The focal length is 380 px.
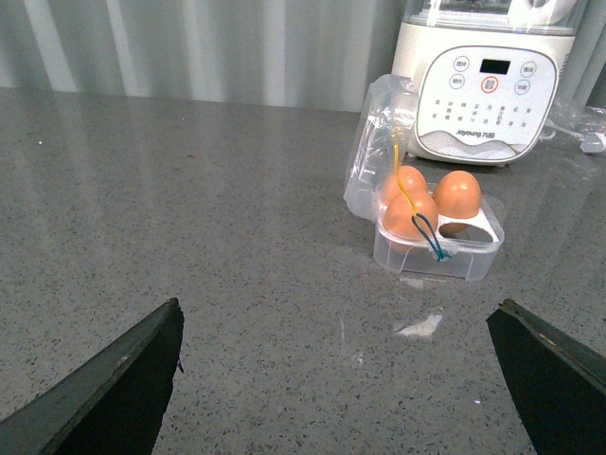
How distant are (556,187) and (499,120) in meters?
0.125

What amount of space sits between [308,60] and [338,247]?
49.9cm

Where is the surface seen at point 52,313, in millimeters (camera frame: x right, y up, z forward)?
(-172, -55, 257)

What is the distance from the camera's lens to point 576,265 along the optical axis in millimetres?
340

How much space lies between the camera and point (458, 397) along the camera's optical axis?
0.217 m

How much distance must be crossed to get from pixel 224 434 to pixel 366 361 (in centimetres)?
9.4

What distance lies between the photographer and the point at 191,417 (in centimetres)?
19.9

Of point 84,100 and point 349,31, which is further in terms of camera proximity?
point 84,100

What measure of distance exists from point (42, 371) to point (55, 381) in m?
0.013

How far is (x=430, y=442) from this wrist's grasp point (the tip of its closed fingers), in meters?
0.139

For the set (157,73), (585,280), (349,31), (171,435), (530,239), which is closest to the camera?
(171,435)

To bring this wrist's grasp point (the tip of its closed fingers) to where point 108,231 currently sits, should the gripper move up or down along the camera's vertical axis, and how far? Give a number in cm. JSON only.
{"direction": "up", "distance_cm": 2.3}

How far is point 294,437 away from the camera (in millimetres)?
193

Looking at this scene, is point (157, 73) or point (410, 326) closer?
point (410, 326)

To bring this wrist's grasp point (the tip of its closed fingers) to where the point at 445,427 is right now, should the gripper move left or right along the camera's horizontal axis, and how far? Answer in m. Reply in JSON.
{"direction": "right", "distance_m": 0.068}

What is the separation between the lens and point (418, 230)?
0.973 ft

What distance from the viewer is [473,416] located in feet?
0.681

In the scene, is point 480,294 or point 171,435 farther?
point 480,294

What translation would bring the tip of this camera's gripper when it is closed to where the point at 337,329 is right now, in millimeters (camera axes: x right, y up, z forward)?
(15, -44, 157)

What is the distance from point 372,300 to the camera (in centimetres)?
28.5

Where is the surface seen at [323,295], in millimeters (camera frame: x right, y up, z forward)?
(16, -47, 287)

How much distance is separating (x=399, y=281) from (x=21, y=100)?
2.619 feet

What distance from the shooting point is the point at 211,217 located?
37.9cm

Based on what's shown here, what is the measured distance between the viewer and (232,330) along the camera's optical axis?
0.253m

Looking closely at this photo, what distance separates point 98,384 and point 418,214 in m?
0.263

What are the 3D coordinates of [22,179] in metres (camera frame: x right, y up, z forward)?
(-0.321, 0.061, 0.429)

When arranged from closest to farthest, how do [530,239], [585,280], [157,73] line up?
[585,280] < [530,239] < [157,73]
